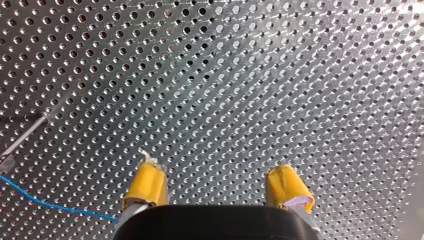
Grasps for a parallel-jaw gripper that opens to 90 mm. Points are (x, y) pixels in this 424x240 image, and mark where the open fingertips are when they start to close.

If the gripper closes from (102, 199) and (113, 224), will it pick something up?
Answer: No

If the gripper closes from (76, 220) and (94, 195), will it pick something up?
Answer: Yes

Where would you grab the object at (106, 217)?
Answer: [[59, 214], [83, 196]]

